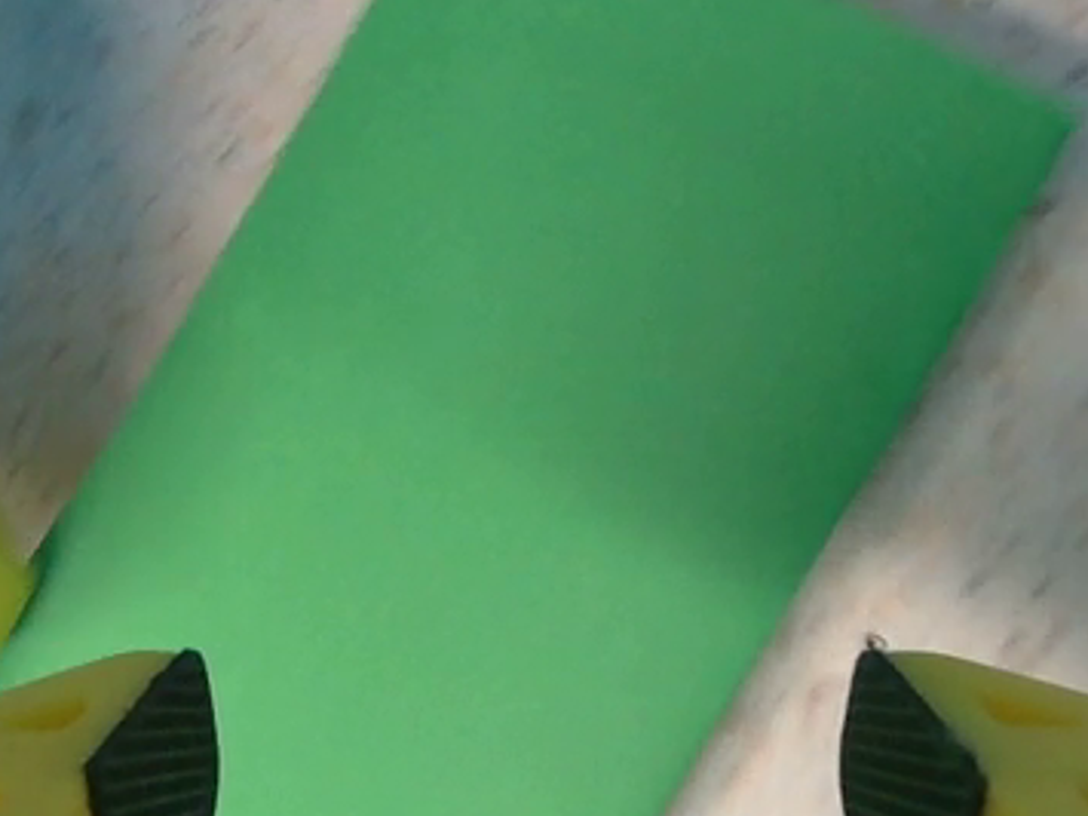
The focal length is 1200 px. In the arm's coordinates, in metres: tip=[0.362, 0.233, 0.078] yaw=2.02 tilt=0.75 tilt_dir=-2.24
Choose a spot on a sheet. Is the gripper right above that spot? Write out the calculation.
Sheet: pixel (568, 440)
Spot straight below the gripper: (728, 632)
Gap right in the picture ≈ -0.021 m
Gap up in the picture ≈ 0.025 m
Picture right, in the arm's axes = (cos(yaw), sin(yaw)) = (cos(2.02), sin(2.02)) = (-0.434, 0.901)
Picture up, in the arm's axes = (-sin(yaw), cos(yaw)) = (-0.901, -0.434)
Move = gap right · picture right + gap up · picture up = -0.021 · (-0.434, 0.901) + 0.025 · (-0.901, -0.434) = (-0.013, -0.030) m
New position = tip + move = (0.362, 0.233) + (-0.013, -0.030) = (0.349, 0.203) m
Length of the move = √((-0.013)² + (-0.030)²) = 0.033 m
Lined up (within 0.02 m)? 0.033 ≥ 0.02, so no
